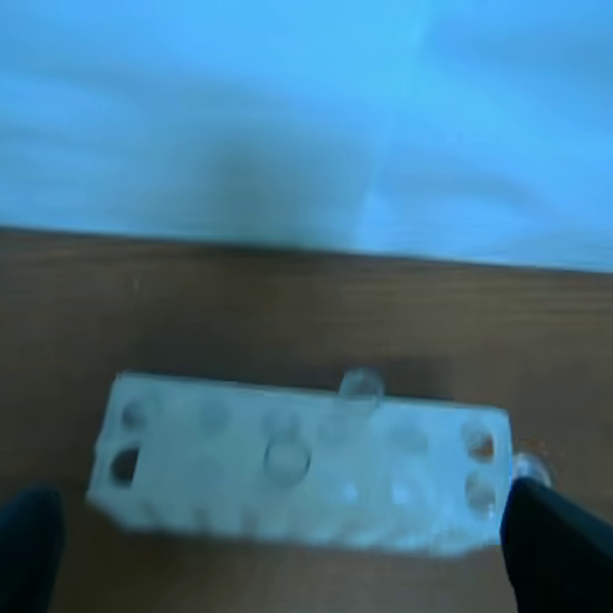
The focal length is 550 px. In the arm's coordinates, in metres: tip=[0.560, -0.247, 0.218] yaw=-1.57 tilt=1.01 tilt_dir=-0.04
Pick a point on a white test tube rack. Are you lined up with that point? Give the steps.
White test tube rack: pixel (300, 464)
Spot straight below the gripper: (253, 595)
Error right in the image ≈ 0.015 m
Error up in the image ≈ 0.045 m
Image right, in the arm's axes = (cos(yaw), sin(yaw)) = (cos(-1.57), sin(-1.57)) = (0.001, -1.000)
Image up, in the arm's axes = (-sin(yaw), cos(yaw)) = (1.000, 0.001)
Move = error right · image right + error up · image up = 0.015 · (0.001, -1.000) + 0.045 · (1.000, 0.001) = (0.045, -0.015) m
Goal = tip + move = (0.560, -0.247) + (0.045, -0.015) = (0.605, -0.262) m
Distance to move = √(0.045² + (-0.015)²) = 0.047 m
Lined up (within 0.02 m)? 0.047 ≥ 0.02, so no
